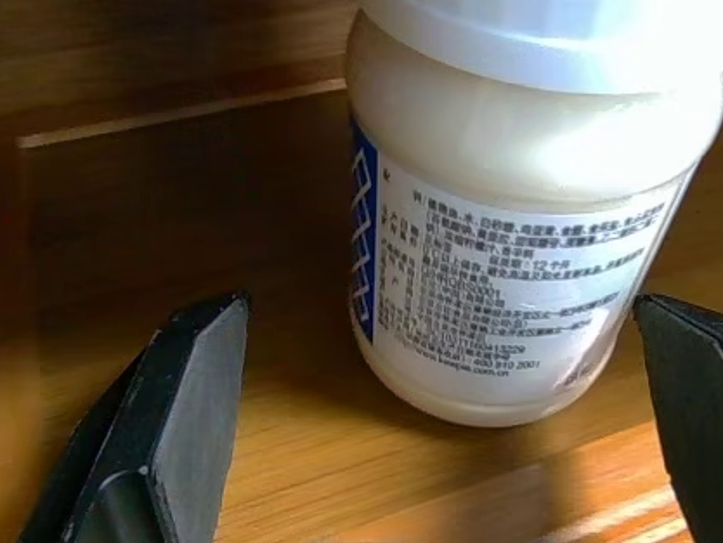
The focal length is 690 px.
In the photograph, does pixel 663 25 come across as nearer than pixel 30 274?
Yes

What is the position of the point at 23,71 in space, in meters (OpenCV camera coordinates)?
(-0.091, -0.054, 0.189)

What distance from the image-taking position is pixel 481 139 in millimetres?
83

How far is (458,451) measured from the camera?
0.412 feet

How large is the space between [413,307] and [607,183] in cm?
3.7

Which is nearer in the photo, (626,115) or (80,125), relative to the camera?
(626,115)

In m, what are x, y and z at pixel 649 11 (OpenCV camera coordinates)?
(0.030, -0.027, 0.069)

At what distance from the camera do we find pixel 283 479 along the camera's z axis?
0.123 metres

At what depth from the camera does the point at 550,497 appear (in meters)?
0.119

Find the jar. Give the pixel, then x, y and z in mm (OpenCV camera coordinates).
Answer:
(550, 143), at (23, -15, 81)

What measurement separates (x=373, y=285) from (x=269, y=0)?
0.384 feet

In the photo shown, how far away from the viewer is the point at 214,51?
19.9cm

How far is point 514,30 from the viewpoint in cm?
7.2

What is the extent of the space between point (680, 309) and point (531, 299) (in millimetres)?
22

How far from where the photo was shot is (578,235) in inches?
3.55

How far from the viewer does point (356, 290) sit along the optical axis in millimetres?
124

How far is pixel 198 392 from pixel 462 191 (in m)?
0.042

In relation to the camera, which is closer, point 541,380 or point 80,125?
point 541,380
